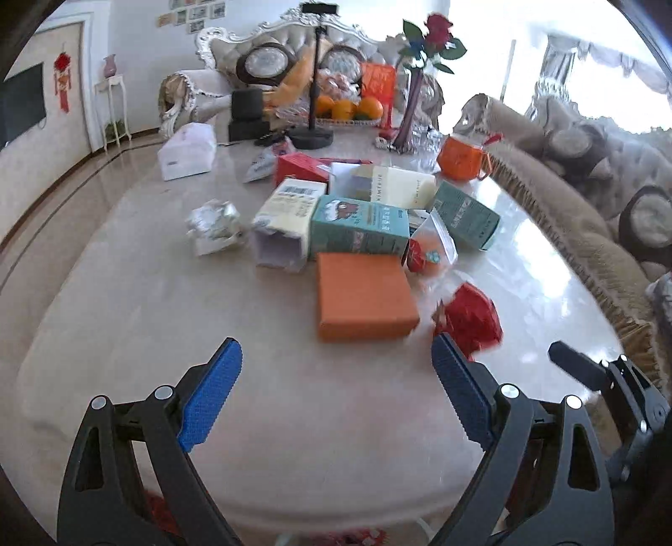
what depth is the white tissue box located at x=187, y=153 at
33.6 centimeters
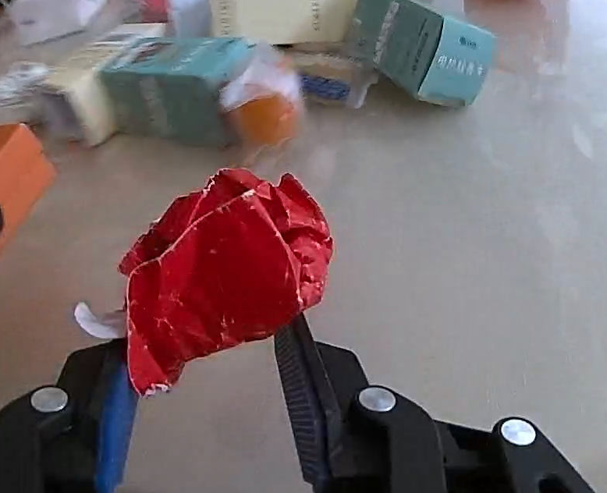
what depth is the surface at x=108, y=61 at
26.2 centimeters
